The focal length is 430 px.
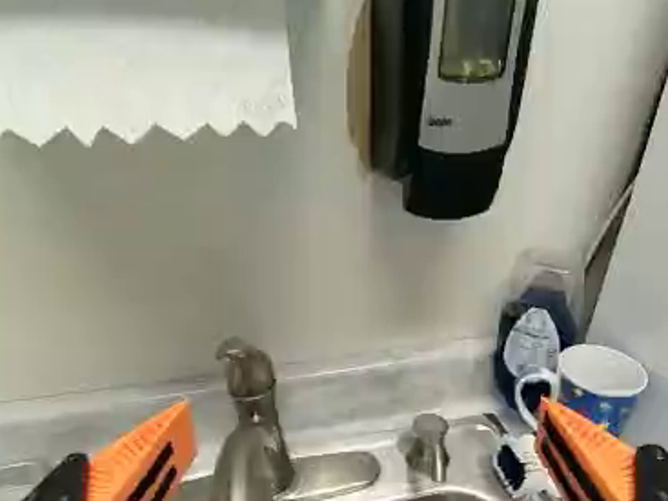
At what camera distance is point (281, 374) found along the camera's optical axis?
0.546 meters

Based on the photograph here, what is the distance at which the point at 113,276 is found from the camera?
475 mm

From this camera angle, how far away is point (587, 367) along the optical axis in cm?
45.6

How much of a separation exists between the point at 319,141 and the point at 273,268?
0.487 ft

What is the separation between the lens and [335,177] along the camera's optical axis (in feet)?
1.551

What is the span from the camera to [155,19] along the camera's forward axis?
225 mm

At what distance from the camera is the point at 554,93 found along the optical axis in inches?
18.31

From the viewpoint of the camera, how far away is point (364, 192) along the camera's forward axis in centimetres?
48.4

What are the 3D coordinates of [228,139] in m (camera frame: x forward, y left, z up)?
(0.439, 0.099, 0.103)

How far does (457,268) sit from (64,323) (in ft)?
1.506

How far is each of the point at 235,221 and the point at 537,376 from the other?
14.79 inches

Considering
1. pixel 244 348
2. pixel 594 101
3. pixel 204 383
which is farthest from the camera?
pixel 204 383

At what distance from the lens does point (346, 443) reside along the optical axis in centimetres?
54.5

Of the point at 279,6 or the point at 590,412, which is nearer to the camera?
the point at 279,6

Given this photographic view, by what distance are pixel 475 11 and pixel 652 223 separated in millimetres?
286

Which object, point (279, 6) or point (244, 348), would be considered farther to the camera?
point (244, 348)

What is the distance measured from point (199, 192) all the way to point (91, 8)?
0.243m

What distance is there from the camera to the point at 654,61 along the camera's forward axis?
0.459 metres

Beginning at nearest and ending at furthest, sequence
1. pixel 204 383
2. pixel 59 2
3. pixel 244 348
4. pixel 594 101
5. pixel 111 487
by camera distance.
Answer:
pixel 111 487
pixel 59 2
pixel 244 348
pixel 594 101
pixel 204 383

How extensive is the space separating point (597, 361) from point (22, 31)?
550 millimetres

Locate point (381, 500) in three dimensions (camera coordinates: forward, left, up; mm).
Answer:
(468, -55, -290)

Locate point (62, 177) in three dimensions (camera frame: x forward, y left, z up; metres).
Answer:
(0.427, 0.249, 0.065)

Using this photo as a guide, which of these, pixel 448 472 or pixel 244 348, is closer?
pixel 244 348
